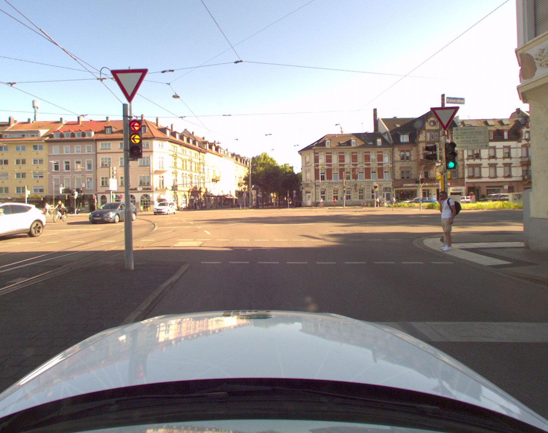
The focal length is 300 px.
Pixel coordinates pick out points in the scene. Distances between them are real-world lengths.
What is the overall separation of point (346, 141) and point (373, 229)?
163 ft

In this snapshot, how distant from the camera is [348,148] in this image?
5813 centimetres

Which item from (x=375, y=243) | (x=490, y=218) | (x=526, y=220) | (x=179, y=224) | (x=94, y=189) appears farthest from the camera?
(x=94, y=189)

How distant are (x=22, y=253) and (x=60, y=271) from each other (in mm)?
3461

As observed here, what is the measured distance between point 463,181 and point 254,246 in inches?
2516

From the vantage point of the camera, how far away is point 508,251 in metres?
8.29

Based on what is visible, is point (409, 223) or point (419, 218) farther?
point (419, 218)

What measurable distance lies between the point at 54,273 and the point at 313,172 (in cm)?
5483

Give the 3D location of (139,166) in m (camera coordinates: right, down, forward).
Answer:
(-26.55, -9.67, 54.92)

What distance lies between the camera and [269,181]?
72329 mm

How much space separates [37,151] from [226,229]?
6024 cm

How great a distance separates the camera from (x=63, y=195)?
52.6 metres

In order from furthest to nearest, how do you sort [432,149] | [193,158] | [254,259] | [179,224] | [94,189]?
[193,158] → [94,189] → [179,224] → [432,149] → [254,259]

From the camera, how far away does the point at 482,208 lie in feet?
98.7

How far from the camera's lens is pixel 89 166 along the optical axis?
5434 centimetres

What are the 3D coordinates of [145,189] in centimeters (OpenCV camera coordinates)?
(-2539, -517, 5542)

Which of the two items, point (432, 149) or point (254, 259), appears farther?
point (432, 149)

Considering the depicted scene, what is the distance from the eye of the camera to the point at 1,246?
30.7ft

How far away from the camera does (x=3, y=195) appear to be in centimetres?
5274

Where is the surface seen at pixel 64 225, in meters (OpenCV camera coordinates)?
(-14.01, 0.59, 18.32)

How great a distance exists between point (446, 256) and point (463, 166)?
62.3 metres

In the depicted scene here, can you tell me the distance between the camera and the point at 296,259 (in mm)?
7517

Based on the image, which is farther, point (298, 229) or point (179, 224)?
point (179, 224)
